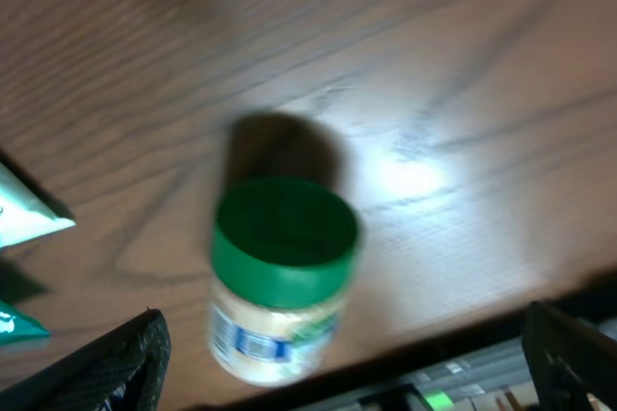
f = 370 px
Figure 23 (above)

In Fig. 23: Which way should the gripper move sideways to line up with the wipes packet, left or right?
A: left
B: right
A
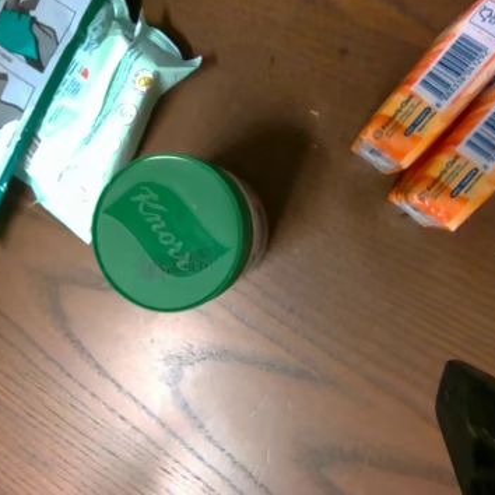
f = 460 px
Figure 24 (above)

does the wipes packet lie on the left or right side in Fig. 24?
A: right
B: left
B
